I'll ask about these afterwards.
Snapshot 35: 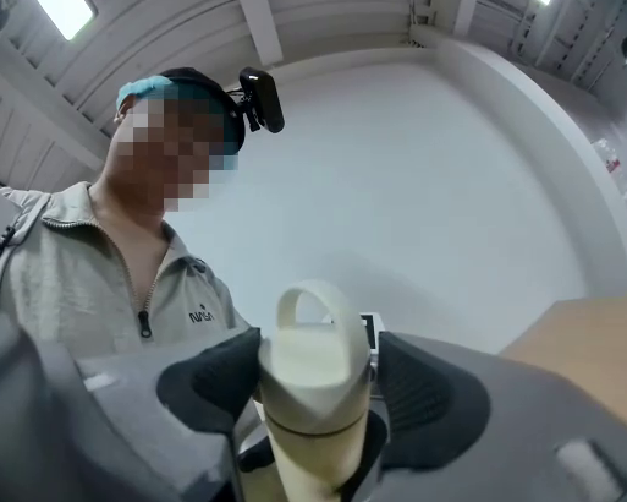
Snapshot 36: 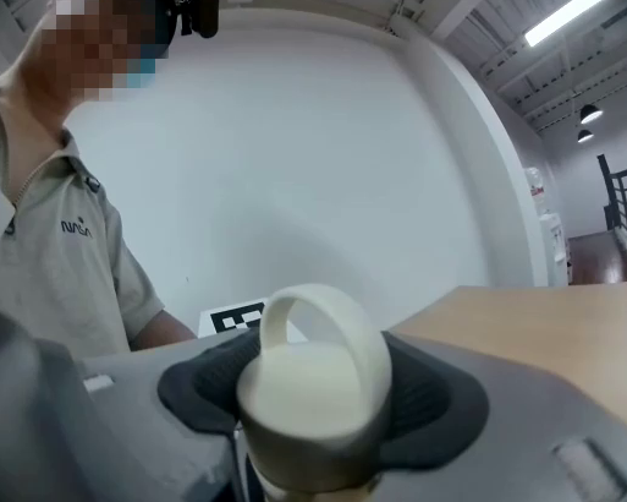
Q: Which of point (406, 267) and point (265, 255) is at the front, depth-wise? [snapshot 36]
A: point (265, 255)
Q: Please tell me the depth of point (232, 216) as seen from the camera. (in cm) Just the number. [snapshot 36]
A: 56.7
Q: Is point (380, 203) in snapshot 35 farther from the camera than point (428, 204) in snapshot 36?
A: Nope
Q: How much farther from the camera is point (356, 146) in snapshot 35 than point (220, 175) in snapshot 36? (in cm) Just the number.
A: 19.3
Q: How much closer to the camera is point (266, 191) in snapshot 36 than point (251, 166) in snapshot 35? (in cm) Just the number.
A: 20.8
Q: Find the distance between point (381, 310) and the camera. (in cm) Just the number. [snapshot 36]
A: 68.5
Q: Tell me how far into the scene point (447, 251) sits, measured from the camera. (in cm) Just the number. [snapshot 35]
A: 59.3
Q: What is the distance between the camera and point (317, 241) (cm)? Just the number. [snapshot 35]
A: 67.3
